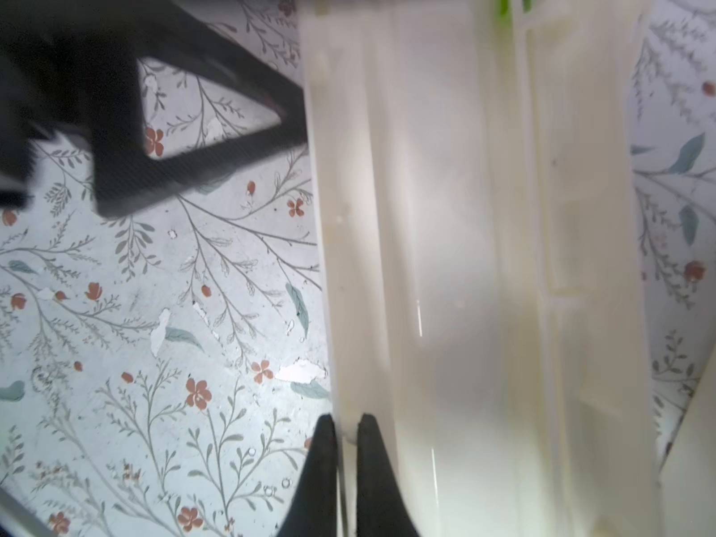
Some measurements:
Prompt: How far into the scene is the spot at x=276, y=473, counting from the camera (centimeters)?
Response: 19.8

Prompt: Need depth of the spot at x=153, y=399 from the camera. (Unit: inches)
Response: 7.9

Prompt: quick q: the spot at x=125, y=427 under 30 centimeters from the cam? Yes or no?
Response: Yes

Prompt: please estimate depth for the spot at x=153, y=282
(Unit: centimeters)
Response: 20.0

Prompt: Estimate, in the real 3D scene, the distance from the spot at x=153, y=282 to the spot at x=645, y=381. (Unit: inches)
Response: 12.6

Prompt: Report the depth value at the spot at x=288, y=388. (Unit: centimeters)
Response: 19.8

